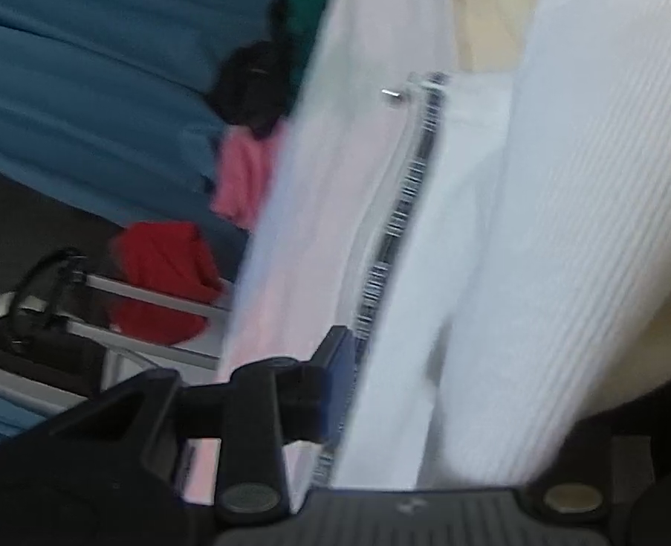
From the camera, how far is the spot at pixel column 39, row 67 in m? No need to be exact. 1.3 m
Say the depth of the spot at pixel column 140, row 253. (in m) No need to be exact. 1.3 m
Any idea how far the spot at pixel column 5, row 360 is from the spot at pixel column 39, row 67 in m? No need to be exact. 1.0 m
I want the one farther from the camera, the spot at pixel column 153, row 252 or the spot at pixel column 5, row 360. the spot at pixel column 5, row 360
